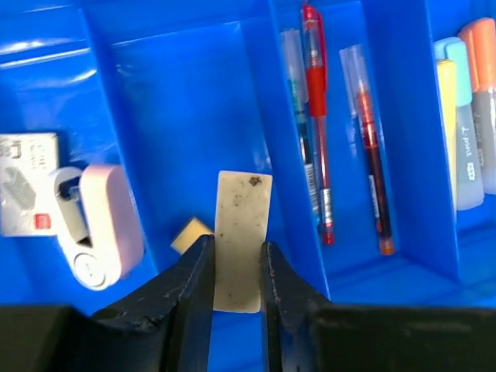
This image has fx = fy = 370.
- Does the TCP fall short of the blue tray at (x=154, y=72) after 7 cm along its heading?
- Yes
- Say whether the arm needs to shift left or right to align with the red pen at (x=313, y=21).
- Right
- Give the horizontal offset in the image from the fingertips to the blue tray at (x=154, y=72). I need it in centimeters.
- Left 5.2 cm
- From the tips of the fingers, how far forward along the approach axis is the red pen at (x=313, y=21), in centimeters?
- 14.6 cm
